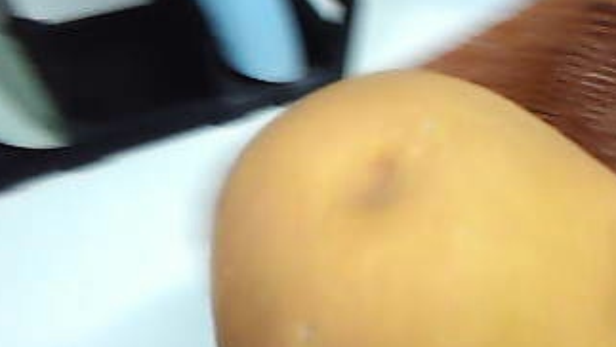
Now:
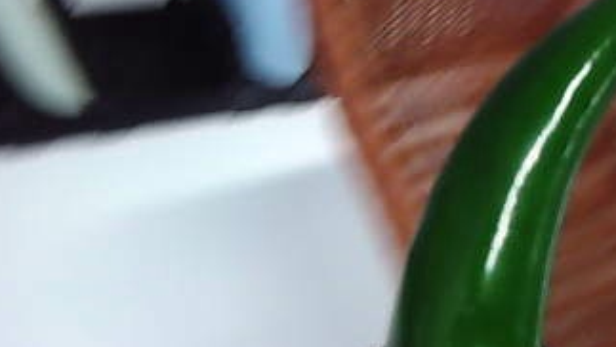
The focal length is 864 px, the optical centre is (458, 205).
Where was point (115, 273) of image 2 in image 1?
[105, 330]
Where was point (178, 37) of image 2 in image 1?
[154, 44]
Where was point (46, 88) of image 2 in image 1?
[7, 131]
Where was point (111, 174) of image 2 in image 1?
[93, 213]
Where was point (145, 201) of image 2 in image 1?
[133, 240]
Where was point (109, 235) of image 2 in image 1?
[96, 286]
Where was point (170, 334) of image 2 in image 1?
out of view
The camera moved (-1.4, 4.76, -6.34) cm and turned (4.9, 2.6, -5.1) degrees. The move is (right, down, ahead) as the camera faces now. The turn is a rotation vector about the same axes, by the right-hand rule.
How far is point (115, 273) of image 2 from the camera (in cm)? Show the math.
In image 1: (105, 330)
Lens distortion: small
Without the rotation = (105, 330) rotated by (-4.9, -2.6, 5.1) degrees = (39, 375)
Disparity in y = 375 - 273 = 102 px
Pixels from centre = 375 - 205 = 170 px
Depth = (focal length * move down - pixels from centre * move ahead) / disparity = (864 * 4.76 - 170 * (-6.34)) / 102 = (4112.64 - (-1077.8)) / 102 = 5190.44 / 102 = 50.9 cm
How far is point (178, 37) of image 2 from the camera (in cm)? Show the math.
In image 1: (154, 44)
Lens distortion: small
Without the rotation = (154, 44) rotated by (-4.9, -2.6, 5.1) degrees = (126, 89)
Disparity in x = 126 - 178 = -52 px
Pixels from centre = 126 - 458 = -332 px
Depth = (focal length * move right - pixels from centre * move ahead) / disparity = (864 * (-1.4) - (-332) * (-6.34)) / (-52) = (-1209.6 - 2104.88) / (-52) = -3314.48 / (-52) = 63.7 cm
